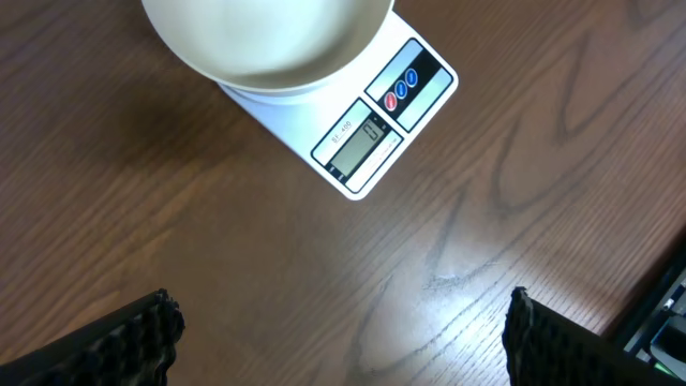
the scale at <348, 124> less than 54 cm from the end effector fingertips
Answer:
Yes
